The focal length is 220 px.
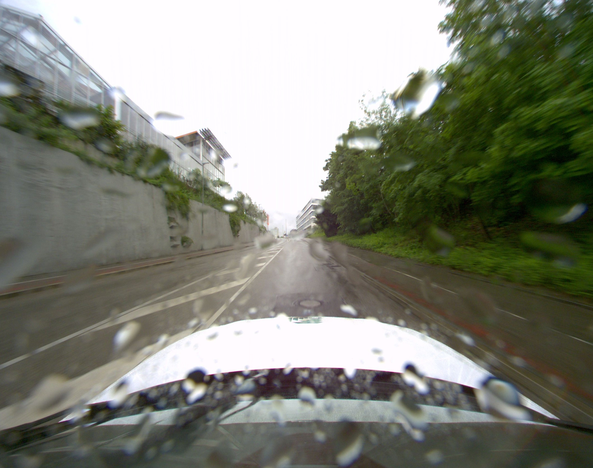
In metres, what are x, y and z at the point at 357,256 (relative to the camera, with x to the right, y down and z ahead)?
(3.29, 1.38, 12.76)

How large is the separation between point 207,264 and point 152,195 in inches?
284

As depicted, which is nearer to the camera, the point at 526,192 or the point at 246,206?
the point at 526,192

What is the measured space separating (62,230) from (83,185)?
233 cm

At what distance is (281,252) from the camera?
18.3 meters

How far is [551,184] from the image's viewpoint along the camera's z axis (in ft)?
15.9

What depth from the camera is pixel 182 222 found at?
17.9 meters

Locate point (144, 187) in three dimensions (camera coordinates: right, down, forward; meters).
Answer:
(-9.93, -2.87, 14.14)

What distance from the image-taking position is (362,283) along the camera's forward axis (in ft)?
22.4

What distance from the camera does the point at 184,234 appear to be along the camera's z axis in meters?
17.9

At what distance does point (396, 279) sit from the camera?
645 centimetres

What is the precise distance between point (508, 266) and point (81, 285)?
12.1 meters

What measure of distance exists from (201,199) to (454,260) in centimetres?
2313

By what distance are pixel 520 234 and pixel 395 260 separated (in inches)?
171

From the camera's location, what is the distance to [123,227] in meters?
12.1

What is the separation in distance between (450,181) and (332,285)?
5.10m

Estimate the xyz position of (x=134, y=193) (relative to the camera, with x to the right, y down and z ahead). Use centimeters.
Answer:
(-989, -232, 1323)

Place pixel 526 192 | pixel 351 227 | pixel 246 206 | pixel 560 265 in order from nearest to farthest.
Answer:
pixel 560 265, pixel 526 192, pixel 351 227, pixel 246 206

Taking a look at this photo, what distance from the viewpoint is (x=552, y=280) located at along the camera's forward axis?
4596mm

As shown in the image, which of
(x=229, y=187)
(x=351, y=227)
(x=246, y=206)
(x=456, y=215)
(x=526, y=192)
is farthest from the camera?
(x=246, y=206)

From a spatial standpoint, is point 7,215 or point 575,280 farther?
point 7,215

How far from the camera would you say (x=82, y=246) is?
9.87m

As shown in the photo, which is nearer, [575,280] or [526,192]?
[575,280]
